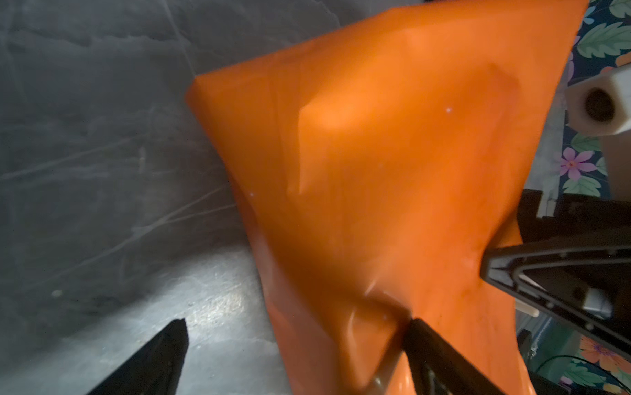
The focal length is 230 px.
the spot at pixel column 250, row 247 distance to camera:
131 mm
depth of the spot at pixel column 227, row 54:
116 mm
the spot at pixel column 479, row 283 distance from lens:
136 mm
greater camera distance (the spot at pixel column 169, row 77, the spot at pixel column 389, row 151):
The spot at pixel column 169, row 77
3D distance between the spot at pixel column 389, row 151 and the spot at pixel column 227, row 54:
99 mm
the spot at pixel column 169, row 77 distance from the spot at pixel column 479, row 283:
190 mm
